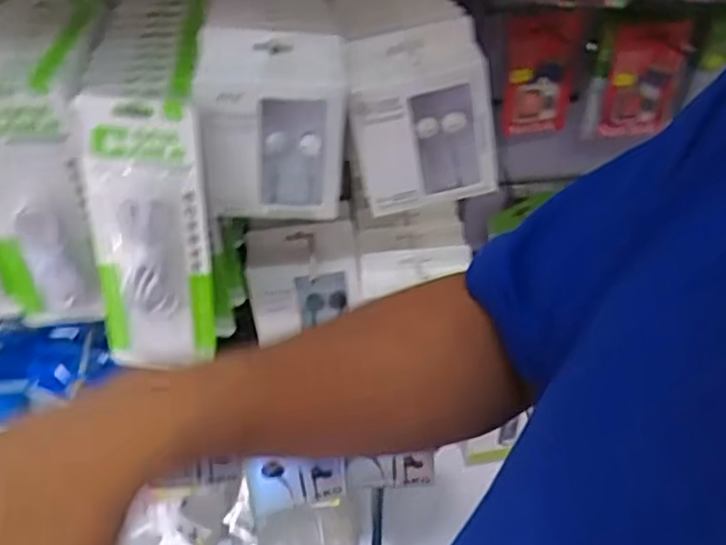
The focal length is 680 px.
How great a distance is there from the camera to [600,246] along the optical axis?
12.14 inches

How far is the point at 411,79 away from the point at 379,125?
0.118 feet

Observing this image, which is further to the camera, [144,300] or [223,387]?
[144,300]

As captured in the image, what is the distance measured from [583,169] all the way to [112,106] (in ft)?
1.814

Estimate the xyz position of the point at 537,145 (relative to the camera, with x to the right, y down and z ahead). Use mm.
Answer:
(198, -144, 759)

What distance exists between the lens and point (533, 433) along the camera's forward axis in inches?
13.23

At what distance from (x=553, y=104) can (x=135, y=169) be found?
1.562 ft

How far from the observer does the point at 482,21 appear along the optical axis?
0.646m

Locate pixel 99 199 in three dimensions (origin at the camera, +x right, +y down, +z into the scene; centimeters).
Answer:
(-17.4, -4.8, 45.0)

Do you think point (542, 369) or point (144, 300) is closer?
point (542, 369)

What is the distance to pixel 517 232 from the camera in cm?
37.2

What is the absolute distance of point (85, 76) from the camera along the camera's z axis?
42.6 cm

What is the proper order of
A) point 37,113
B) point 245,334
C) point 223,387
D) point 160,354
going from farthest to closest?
point 245,334 → point 160,354 → point 37,113 → point 223,387

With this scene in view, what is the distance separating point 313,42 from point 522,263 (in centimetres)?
18.7

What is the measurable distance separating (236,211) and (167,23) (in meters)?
0.165

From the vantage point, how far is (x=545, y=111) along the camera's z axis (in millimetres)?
732

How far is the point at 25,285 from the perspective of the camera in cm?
50.5

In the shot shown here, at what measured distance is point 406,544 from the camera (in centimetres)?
141.9

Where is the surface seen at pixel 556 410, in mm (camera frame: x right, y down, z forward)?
(92, 65, 319)

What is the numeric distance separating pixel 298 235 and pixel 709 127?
0.348 meters

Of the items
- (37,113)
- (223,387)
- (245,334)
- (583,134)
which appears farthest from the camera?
(583,134)

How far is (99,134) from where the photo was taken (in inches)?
16.51

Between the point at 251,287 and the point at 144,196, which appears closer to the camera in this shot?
the point at 144,196
